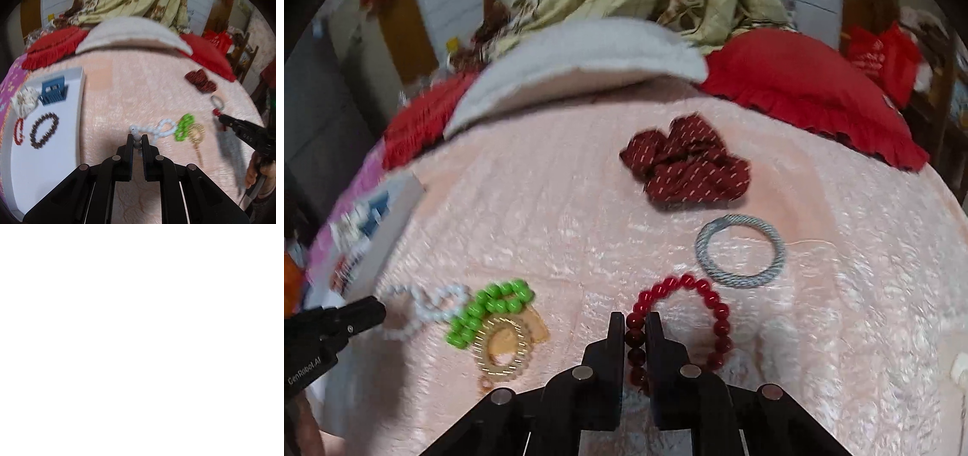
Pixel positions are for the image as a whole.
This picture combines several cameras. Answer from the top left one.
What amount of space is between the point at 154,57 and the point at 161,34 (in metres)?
0.095

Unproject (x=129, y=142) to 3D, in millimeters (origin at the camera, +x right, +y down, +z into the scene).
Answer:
(-7, 30, 102)

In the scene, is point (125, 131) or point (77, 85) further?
point (77, 85)

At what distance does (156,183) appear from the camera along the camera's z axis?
0.423 ft

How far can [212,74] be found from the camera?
354 mm

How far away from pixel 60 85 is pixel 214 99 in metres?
0.402

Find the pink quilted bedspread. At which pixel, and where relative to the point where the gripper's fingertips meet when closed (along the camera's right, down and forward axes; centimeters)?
(138, 85), offset (0.4, -9.4, 10.4)

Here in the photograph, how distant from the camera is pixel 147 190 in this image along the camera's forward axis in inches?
4.81

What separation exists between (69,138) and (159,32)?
0.400m

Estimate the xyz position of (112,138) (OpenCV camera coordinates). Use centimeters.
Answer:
(-3.9, 4.0, 16.1)

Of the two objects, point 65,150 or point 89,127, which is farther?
point 89,127

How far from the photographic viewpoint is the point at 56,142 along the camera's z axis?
135 mm

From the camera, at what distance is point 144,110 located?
0.199 m

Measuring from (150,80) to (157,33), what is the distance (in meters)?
0.200

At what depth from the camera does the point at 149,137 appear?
17.0cm

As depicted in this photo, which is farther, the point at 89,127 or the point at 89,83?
the point at 89,83

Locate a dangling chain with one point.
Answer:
(196, 135)

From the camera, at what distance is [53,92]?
163 mm

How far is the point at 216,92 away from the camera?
28.1 centimetres
